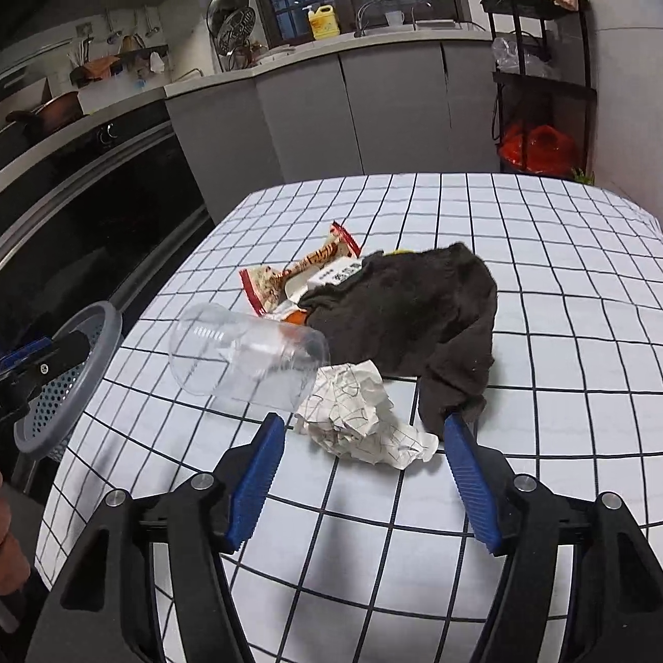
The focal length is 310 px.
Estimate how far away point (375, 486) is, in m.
0.163
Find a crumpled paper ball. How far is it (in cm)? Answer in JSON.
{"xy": [356, 416], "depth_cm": 14.0}
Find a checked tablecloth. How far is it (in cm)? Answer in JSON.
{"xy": [591, 316], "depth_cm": 20.9}
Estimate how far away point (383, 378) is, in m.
0.211
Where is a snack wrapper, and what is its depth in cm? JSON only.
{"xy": [296, 272], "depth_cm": 26.0}
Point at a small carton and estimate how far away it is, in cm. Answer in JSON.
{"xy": [329, 272], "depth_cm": 24.5}
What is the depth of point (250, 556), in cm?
14.2
